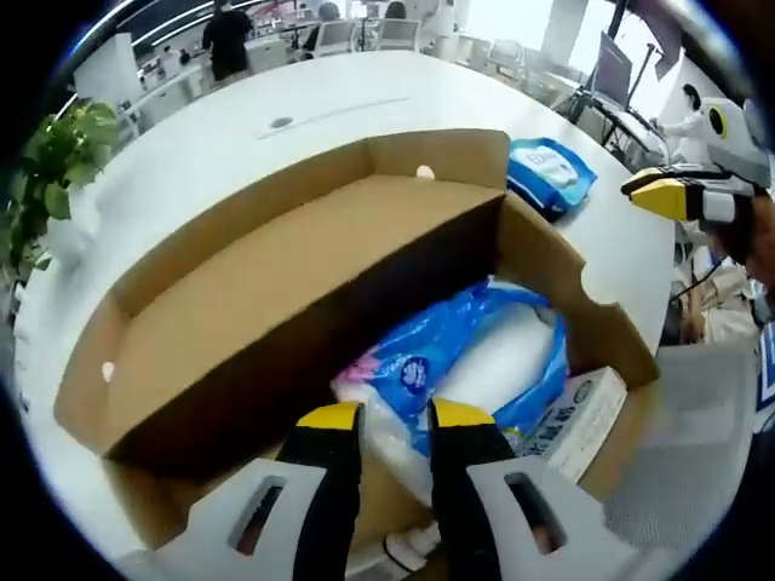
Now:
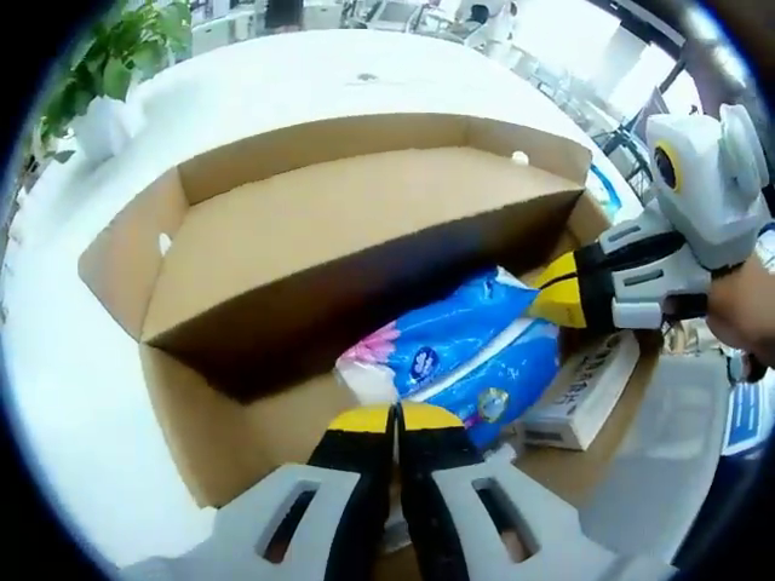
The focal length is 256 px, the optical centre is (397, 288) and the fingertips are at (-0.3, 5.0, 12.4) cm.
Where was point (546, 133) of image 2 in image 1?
[454, 132]
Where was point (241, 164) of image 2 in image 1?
[169, 263]
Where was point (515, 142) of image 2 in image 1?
[419, 155]
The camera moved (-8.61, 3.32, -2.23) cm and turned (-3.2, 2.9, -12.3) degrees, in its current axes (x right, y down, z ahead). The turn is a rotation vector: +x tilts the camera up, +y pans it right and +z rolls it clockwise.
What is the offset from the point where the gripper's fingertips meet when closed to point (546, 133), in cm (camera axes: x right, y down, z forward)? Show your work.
In image 1: (454, 132)
Lens distortion: too large to triangulate
Estimated depth ≈ 17.7 cm
Right of the camera ≈ 14.0 cm
Down from the camera ≈ -14.5 cm
From the fingertips = (right, down, depth) − fingertips = (14.0, -14.5, 17.7) − (-0.3, 5.0, 12.4) = (14.3, -19.5, 5.3) cm
Would the fingertips close on that exact spot? no
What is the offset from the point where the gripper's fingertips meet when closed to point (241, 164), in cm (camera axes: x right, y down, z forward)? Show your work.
In image 1: (169, 263)
Lens distortion: too large to triangulate
Estimated depth ≈ 15.9 cm
Right of the camera ≈ -12.4 cm
Down from the camera ≈ -9.9 cm
From the fingertips = (right, down, depth) − fingertips = (-12.4, -9.9, 15.9) − (-0.3, 5.0, 12.4) = (-12.1, -14.9, 3.5) cm
Would the fingertips close on that exact spot? no
